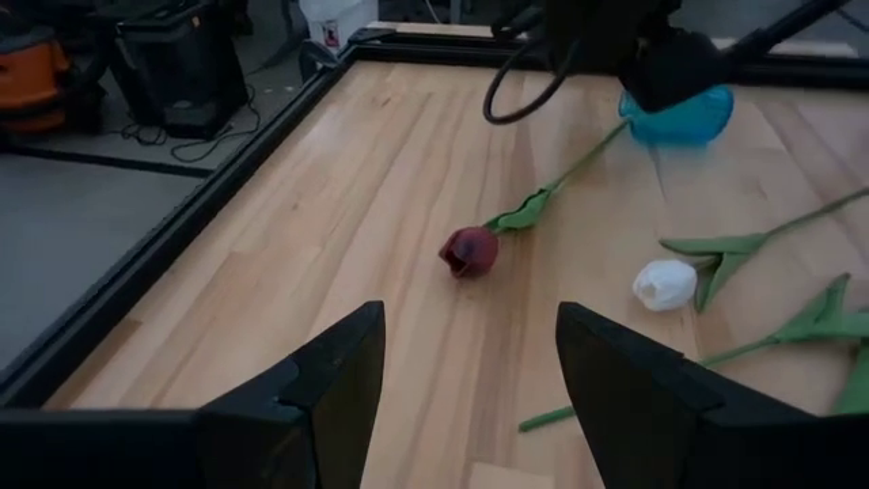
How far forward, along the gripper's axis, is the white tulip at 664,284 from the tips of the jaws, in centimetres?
15.8 centimetres

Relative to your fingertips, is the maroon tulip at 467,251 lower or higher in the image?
Higher

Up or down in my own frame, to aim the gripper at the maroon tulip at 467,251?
Down

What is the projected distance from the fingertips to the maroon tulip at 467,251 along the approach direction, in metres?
0.190 metres

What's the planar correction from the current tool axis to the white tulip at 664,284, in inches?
Right 5.3 inches; down 2.4 inches

